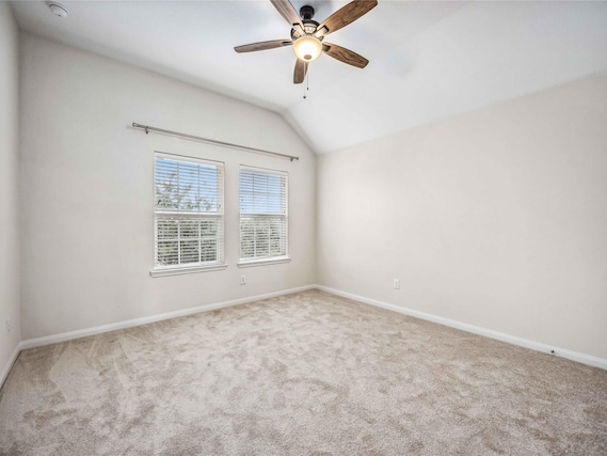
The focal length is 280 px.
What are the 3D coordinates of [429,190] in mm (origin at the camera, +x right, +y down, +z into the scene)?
(1584, -468, 3504)

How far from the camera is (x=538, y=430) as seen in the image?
5.26ft

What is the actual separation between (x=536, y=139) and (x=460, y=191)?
829mm

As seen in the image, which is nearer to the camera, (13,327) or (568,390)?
(568,390)

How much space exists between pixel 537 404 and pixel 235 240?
11.9ft

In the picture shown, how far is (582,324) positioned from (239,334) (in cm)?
321

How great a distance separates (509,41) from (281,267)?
3884mm

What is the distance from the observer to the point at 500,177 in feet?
9.39

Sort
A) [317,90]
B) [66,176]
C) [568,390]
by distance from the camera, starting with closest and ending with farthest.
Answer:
[568,390]
[66,176]
[317,90]

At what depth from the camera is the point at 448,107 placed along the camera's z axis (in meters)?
3.20

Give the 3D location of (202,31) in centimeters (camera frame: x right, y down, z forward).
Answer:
(-96, -187, 275)

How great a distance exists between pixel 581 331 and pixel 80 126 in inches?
206

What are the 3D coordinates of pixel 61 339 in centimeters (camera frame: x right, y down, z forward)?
(-245, 112, 297)

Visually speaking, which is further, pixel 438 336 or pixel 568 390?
pixel 438 336

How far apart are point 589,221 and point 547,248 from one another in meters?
0.37

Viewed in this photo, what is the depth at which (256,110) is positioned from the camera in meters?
4.40

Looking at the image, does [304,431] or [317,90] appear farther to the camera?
[317,90]

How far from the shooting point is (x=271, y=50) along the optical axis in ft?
9.97

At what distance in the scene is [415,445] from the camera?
4.97ft

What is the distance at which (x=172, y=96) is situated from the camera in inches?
144

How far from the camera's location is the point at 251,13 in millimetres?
2490

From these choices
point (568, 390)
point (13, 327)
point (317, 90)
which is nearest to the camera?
point (568, 390)

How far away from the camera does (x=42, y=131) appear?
2912 millimetres
